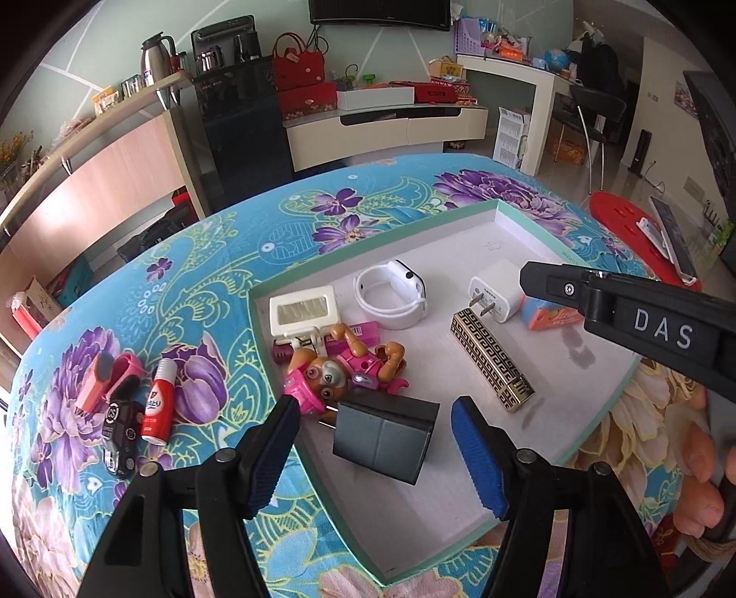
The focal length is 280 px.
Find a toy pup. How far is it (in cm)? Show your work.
Pixel: (315, 381)
Endpoints: (285, 381), (403, 348)
Span in pixels = √((403 − 285)² + (381 − 348)²) = 123 px
True span ≈ 7.7 cm
Distance = focal length × true span / span in pixels = 280 × 7.7 / 123 = 17.5 cm
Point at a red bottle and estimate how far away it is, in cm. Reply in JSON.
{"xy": [159, 405], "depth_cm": 16.8}
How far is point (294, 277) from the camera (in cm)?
23.1
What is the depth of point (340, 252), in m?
0.239
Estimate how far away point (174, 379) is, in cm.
19.5
